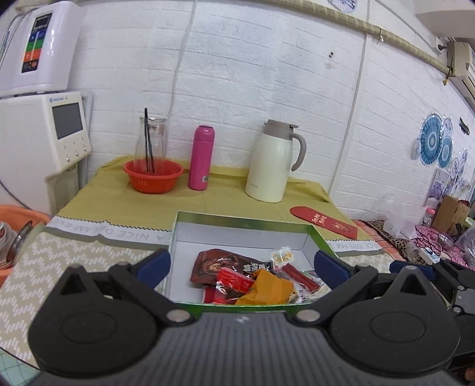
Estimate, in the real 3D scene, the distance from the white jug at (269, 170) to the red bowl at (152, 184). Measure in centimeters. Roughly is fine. 35 cm
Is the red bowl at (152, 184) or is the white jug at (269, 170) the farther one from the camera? the white jug
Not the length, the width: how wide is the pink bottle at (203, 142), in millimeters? 61 mm
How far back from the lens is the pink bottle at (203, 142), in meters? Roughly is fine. 0.64 m
